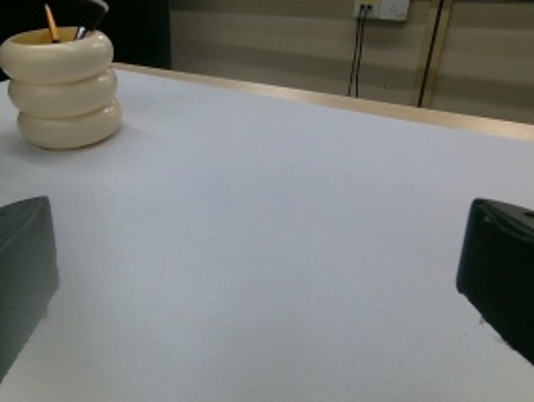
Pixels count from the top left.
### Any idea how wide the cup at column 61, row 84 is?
I'd put it at 9.5 cm.

